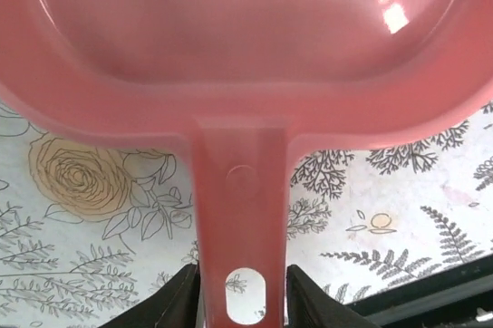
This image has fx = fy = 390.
Is the pink dustpan near (240, 83) inside 8.5 centimeters of the manipulator's finger tips? (Y/N)

Y

